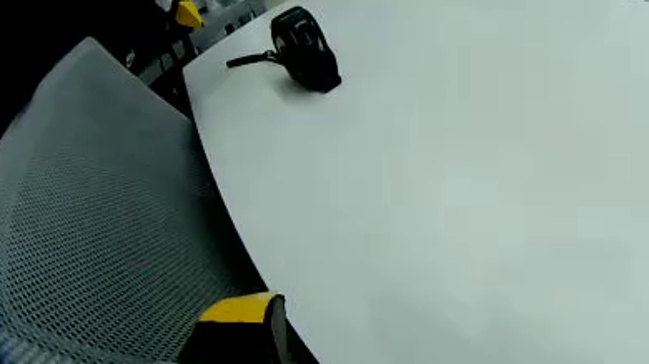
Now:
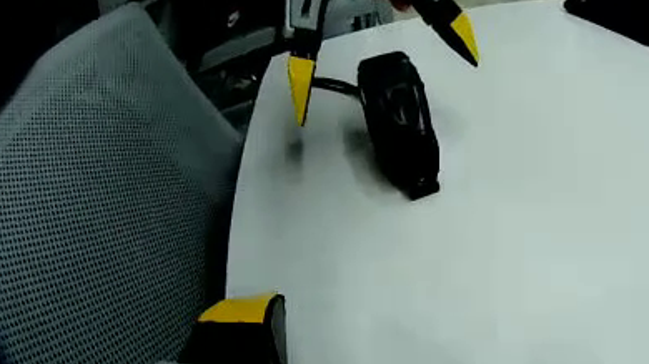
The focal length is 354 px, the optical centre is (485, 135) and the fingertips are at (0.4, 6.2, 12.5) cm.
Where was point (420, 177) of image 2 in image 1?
[326, 78]
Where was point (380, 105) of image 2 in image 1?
[291, 37]
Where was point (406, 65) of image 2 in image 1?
[302, 11]
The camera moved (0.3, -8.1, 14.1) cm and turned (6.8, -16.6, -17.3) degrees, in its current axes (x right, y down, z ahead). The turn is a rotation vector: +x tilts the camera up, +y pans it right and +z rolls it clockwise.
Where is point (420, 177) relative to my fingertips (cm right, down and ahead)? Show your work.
Same point in image 1: (326, 78)
Lens distortion: too large to triangulate
Estimated depth ≈ 25.7 cm
Right of the camera = (x - centre x) * depth / focal length = (420 - 485) * 25.7 / 354 = -4.7 cm
Down from the camera = (y - centre y) * depth / focal length = (177 - 135) * 25.7 / 354 = 3.0 cm
Offset = (right, down, depth) - fingertips = (-4.7, 3.0, 25.7) - (0.4, 6.2, 12.5) = (-5.1, -3.2, 13.2) cm
Is that point where the fingertips would close? no
